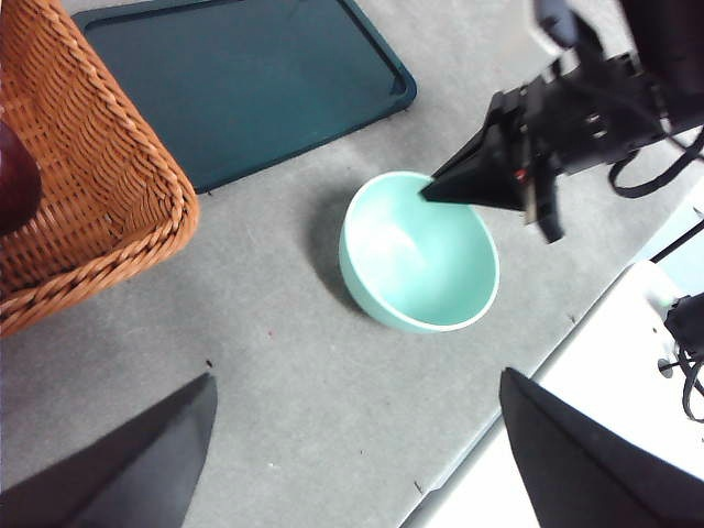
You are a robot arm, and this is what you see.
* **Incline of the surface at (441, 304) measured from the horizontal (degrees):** 55°
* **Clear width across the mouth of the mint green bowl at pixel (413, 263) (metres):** 0.113 m
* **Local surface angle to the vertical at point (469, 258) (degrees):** 21°
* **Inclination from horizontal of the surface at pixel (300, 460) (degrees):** 0°
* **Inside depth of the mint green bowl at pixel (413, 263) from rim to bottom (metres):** 0.056 m
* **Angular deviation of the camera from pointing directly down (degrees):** 34°
